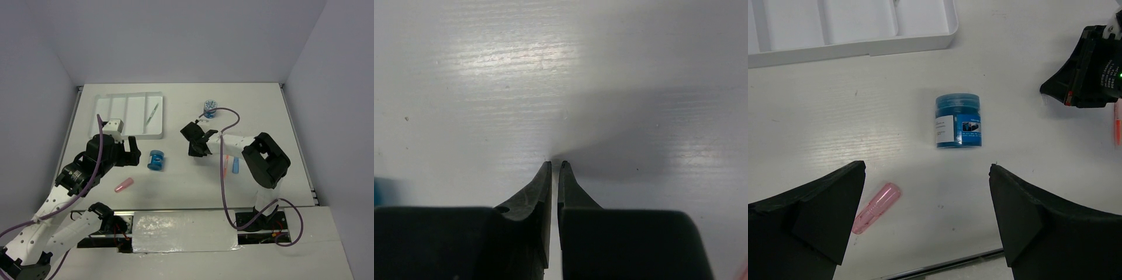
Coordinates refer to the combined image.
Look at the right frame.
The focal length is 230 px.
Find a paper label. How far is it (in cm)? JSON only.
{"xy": [959, 122], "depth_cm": 30.0}
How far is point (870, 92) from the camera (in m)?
0.345
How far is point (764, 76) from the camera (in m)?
0.322
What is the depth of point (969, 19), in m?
0.382
